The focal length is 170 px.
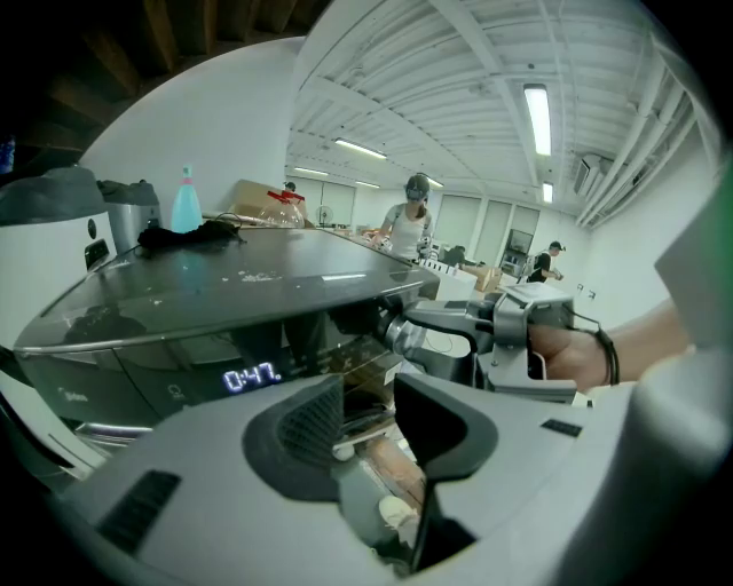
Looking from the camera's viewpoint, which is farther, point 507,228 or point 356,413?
point 507,228

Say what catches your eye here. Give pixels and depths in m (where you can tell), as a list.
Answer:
- blue bottle [187, 204]
- black cloth [189, 235]
- lit display [252, 374]: 0.116 m

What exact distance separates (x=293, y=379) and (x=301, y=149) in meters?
5.29

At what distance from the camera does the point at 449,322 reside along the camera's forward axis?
0.16 meters

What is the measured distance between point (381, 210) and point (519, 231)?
420.0cm

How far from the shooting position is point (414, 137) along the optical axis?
2.48m

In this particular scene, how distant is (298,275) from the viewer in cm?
18.9

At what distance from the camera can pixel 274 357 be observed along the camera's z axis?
0.12 m

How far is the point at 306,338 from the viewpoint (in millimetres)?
137

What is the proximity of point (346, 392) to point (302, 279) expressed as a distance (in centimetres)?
14.9

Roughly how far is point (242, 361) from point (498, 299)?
242 millimetres

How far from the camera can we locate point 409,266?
0.31m

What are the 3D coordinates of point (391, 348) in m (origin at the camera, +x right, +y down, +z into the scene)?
(0.029, 0.074, 0.209)

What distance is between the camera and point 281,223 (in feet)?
2.49

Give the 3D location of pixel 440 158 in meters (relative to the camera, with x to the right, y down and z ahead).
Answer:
(1.572, -2.869, 3.065)

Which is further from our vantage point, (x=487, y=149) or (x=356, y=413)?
(x=487, y=149)

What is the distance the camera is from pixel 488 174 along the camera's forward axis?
9.988 feet

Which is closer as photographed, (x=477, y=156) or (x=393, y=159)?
(x=477, y=156)
